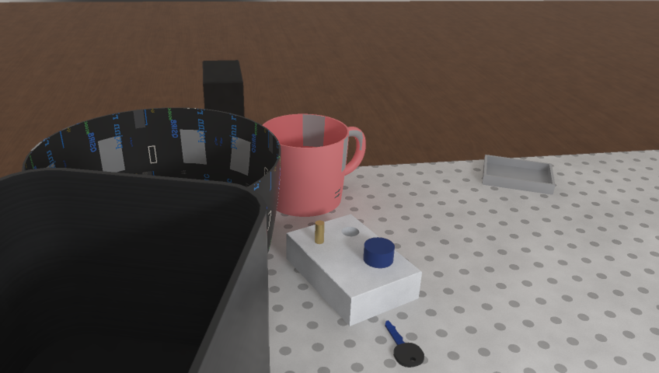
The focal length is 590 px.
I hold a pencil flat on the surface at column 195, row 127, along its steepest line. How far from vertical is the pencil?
3 deg
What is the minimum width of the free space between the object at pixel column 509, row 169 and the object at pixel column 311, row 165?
132 mm
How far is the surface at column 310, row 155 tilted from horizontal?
89 deg
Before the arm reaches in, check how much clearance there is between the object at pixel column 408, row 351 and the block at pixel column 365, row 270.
11 mm
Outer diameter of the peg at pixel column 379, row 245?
24 mm
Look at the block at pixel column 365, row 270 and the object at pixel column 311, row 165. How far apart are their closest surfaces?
46 mm
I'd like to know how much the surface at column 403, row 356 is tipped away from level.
0 deg
